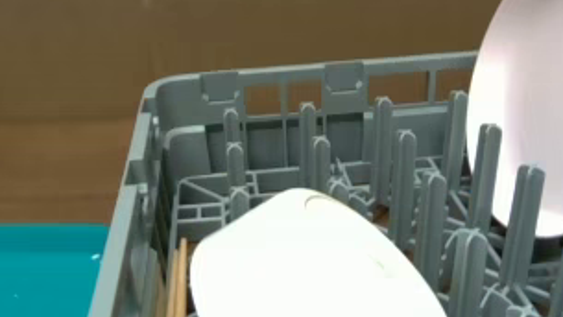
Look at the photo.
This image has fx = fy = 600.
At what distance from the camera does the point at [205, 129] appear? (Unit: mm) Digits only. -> 470
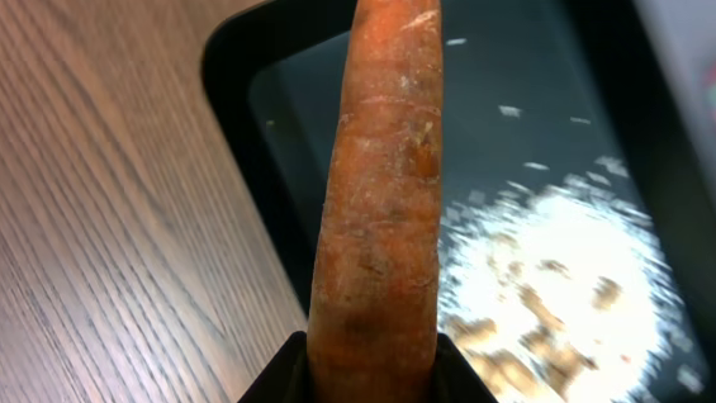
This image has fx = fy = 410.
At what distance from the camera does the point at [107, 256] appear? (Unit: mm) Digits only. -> 216
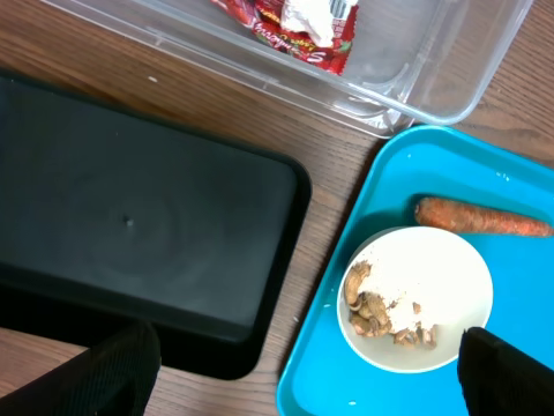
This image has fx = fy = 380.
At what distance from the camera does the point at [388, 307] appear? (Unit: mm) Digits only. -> 304
